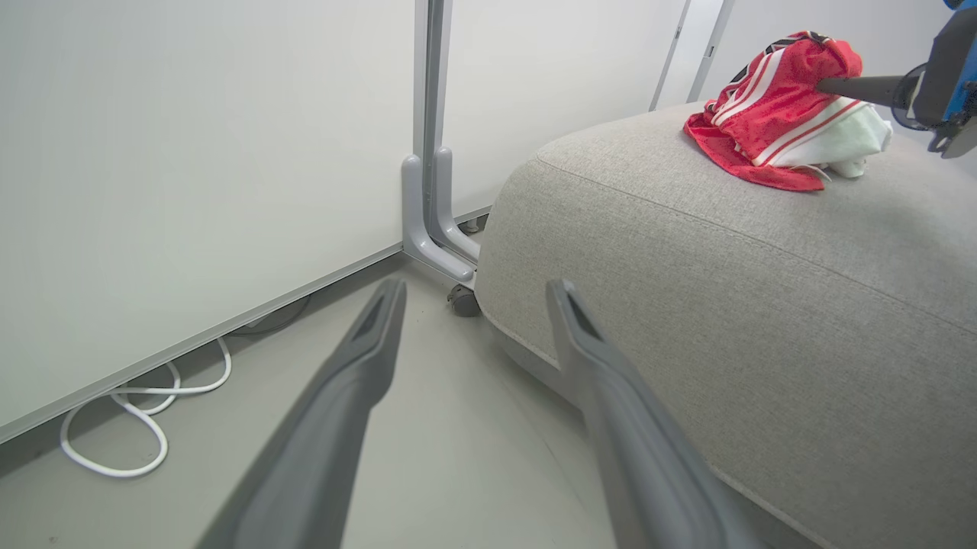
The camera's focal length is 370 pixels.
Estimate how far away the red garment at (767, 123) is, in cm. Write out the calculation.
Physical size ≈ 14.6 cm
Endpoints: (744, 179), (806, 31)
Size in the image = sqrt((806 - 744)^2 + (179 - 31)^2) = 160 px
Depth = focal length * physical size / size in the image = 370 * 14.6 / 160 = 33.8 cm
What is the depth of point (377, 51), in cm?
49.7
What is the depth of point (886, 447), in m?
0.25
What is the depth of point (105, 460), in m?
0.40
